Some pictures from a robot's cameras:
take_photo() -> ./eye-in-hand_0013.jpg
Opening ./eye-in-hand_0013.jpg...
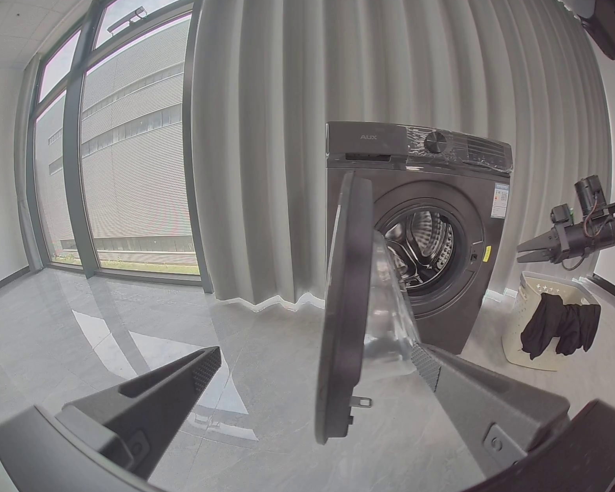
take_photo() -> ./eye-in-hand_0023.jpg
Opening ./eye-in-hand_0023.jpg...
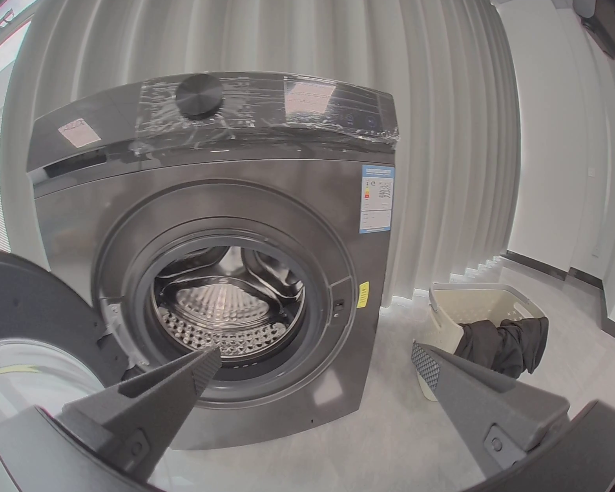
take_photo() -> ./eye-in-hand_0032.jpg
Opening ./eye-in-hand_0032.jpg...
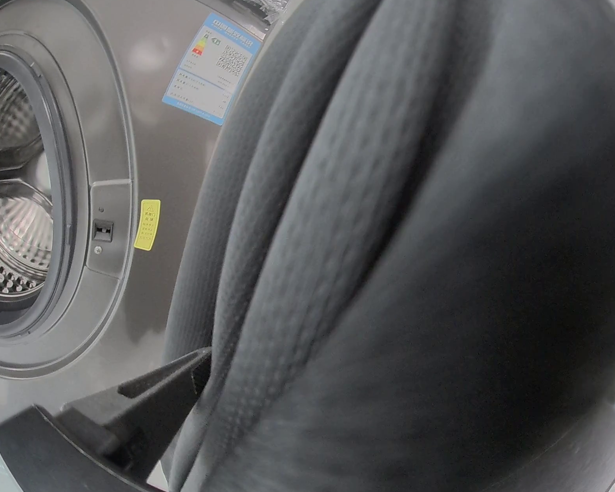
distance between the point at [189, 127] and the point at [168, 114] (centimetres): 2.5
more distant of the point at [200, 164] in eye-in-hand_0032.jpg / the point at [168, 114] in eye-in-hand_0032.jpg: point at [200, 164] in eye-in-hand_0032.jpg
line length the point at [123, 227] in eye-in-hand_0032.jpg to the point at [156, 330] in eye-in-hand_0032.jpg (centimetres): 14.2
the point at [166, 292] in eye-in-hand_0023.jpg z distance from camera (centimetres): 53.4
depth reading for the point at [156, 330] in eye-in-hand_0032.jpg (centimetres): 21.8
